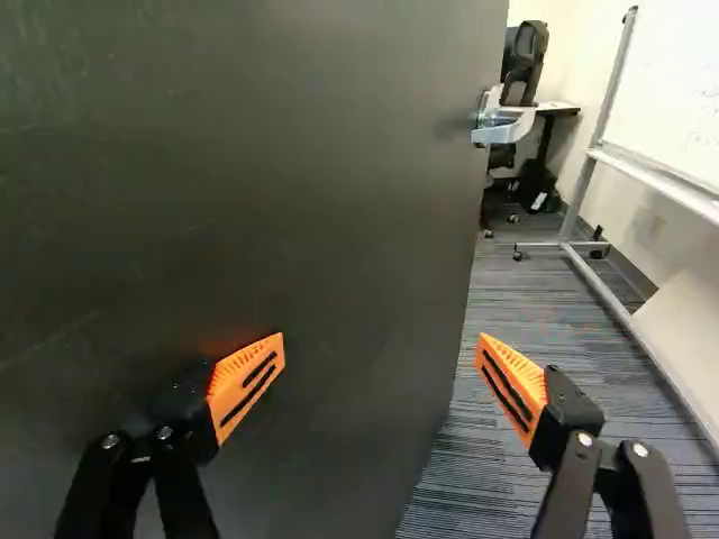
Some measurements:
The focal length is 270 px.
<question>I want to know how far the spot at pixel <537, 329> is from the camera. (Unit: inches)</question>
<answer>51.4 in</answer>
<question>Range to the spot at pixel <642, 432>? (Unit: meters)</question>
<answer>0.902 m</answer>
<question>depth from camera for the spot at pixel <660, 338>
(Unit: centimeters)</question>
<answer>108.2 cm</answer>
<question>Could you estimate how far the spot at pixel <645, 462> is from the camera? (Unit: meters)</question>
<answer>0.091 m</answer>
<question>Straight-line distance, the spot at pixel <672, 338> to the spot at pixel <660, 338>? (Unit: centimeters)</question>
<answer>5.3 cm</answer>
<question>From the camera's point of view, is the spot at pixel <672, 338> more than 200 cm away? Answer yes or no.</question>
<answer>no</answer>
